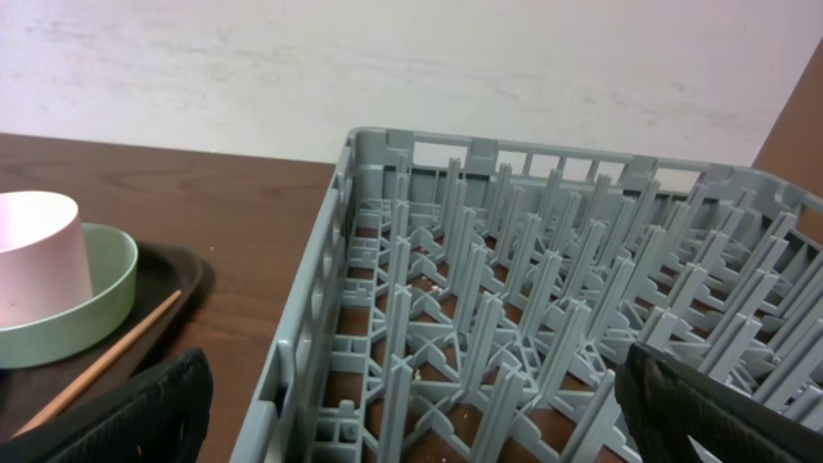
The gap from the gripper tips to the pink cup is around 0.263 m.
